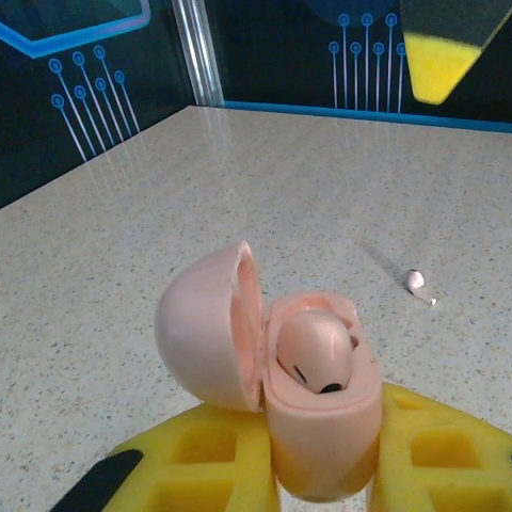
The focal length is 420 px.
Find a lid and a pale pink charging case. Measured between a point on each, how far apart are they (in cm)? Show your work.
Lid: pixel (209, 312), depth ≈ 6.3 cm
Pale pink charging case: pixel (217, 338), depth ≈ 6.0 cm
Gap in the image plane ≈ 0.4 cm
Depth gap = 6.3 − 6.0 = 0.3 cm
Straight-line distance = √(gap in the image plane² + depth gap²) = √(0.4² + 0.3²) = 0.5 cm
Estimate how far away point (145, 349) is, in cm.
30.9
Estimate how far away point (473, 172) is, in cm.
48.5
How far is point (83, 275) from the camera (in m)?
0.384
